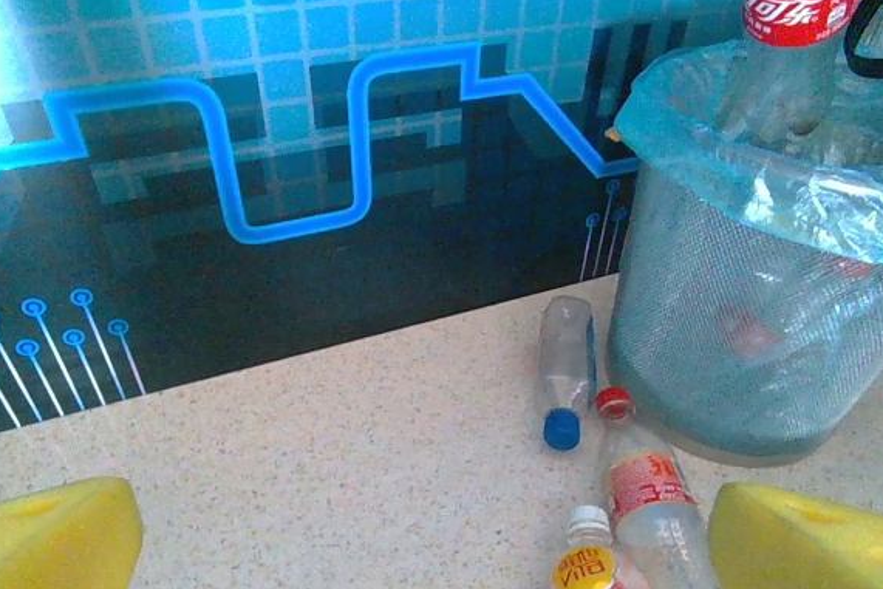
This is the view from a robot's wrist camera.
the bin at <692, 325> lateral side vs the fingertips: right
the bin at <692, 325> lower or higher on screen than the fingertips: higher
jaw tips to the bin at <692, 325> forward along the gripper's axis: 0.343m
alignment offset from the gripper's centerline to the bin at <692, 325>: 0.211m to the right, then 0.163m down
